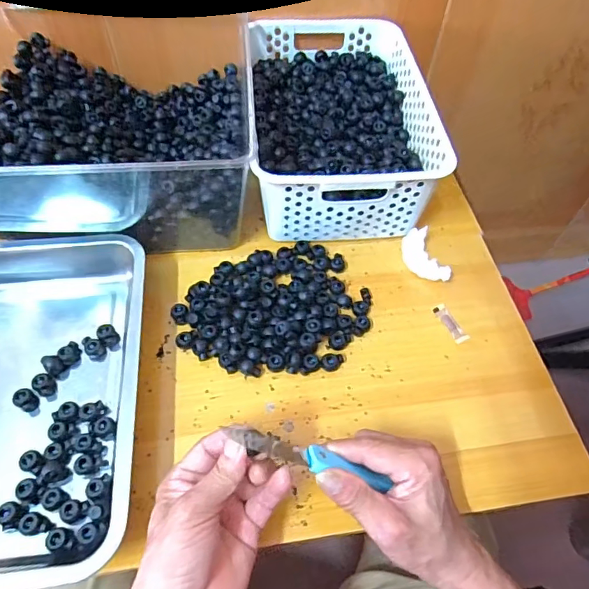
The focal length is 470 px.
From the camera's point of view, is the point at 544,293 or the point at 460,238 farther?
the point at 544,293

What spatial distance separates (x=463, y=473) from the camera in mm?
414

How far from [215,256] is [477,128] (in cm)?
55.6

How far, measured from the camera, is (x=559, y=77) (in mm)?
768

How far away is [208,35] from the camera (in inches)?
26.38

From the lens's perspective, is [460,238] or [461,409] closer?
[461,409]

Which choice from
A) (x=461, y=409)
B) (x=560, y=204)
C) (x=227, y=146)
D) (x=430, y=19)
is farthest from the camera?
(x=560, y=204)

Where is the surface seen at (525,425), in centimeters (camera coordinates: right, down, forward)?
(21.6, 12.2, 44.3)

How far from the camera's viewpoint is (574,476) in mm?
414

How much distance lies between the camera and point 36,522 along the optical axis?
0.374m

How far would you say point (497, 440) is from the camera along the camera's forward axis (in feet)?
1.422

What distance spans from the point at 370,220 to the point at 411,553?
1.070 ft

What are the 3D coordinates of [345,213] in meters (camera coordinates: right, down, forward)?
(0.054, -0.086, 0.506)

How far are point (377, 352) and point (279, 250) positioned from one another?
159mm

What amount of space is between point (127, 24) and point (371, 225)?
0.429 m

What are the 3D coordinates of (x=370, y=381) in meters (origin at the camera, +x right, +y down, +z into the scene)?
(0.074, 0.085, 0.462)

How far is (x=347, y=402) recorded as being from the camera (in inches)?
17.65

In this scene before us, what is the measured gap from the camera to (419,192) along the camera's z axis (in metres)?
0.489

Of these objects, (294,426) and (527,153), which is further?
(527,153)

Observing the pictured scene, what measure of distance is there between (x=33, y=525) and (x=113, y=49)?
57.5 centimetres

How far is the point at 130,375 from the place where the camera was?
0.408m

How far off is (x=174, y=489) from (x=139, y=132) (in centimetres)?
46.2

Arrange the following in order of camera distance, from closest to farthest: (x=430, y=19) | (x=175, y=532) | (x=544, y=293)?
(x=175, y=532) < (x=430, y=19) < (x=544, y=293)
